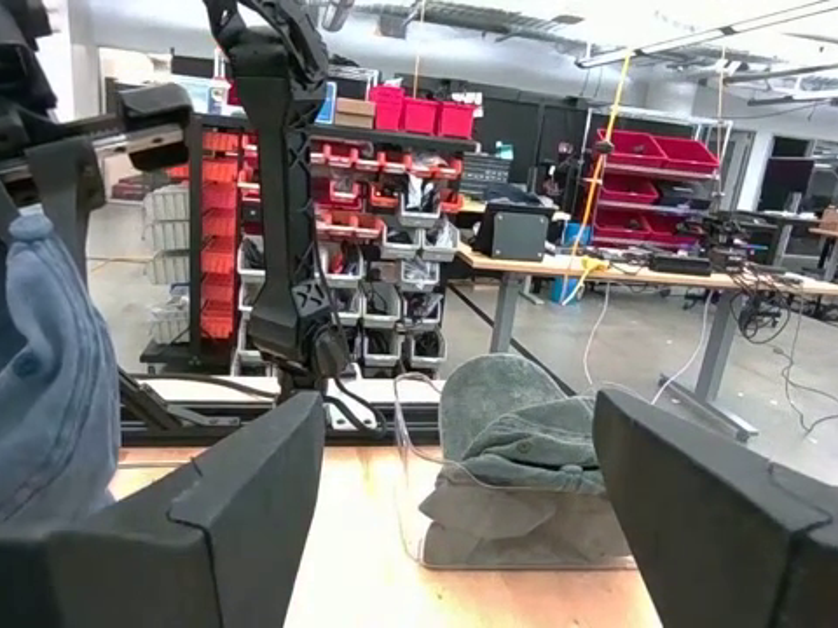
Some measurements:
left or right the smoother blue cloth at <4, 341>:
left
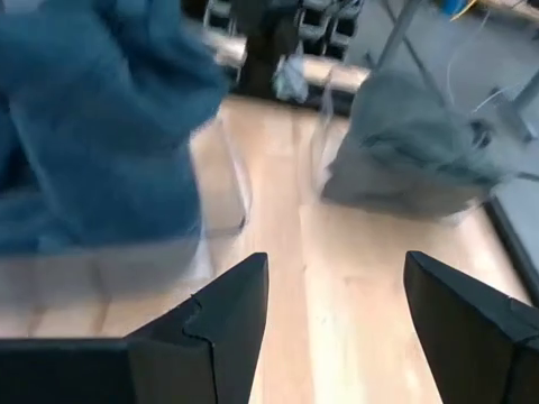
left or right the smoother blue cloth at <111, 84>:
left
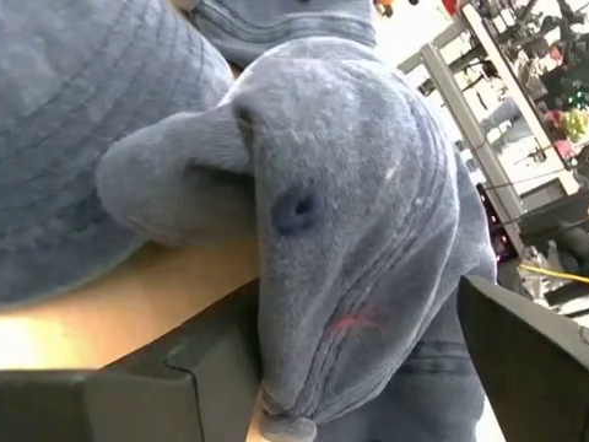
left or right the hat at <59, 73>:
left
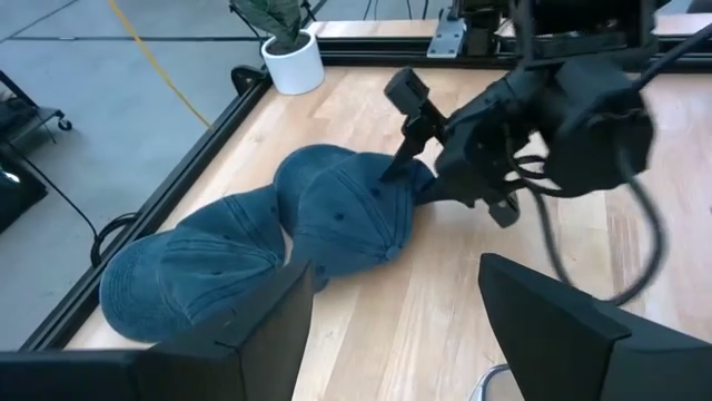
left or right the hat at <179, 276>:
left
